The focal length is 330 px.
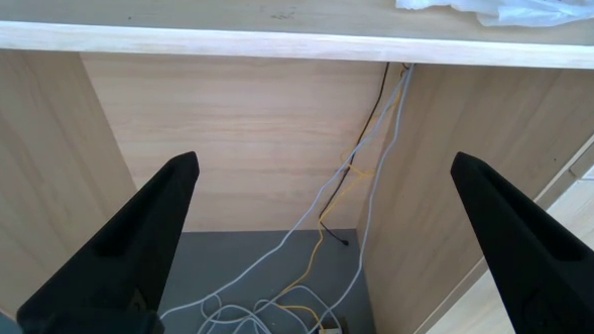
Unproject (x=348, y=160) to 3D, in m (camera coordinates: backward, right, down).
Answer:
(-1.009, 0.155, -0.016)

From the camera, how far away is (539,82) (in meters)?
0.429

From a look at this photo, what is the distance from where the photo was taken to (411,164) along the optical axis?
2.573ft

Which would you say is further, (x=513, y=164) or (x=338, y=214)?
(x=338, y=214)

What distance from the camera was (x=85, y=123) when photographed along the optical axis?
77.0 cm

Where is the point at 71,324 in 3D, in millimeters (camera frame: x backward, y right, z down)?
(-64, -44, 31)

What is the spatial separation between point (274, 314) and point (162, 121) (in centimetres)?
67.8

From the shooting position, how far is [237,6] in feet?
0.851

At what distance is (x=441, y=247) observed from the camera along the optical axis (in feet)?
2.161

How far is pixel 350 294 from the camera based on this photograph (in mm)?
1103

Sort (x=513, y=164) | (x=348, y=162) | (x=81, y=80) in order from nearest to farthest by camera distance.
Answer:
(x=513, y=164), (x=81, y=80), (x=348, y=162)

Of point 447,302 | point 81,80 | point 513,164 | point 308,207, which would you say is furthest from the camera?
point 308,207

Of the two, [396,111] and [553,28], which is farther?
[396,111]

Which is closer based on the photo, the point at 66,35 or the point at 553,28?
the point at 66,35

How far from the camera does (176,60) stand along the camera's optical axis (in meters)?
0.770

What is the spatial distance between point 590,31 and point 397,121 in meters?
0.608

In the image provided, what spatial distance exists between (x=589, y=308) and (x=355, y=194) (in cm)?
105.0

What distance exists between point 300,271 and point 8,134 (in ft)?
2.834

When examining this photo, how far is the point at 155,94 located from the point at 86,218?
33.4cm

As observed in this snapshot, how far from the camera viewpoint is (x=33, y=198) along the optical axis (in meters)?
0.614

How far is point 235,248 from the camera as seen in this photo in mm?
1179

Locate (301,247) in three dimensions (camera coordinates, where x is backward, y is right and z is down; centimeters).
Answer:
(-118.8, 1.4, 29.3)
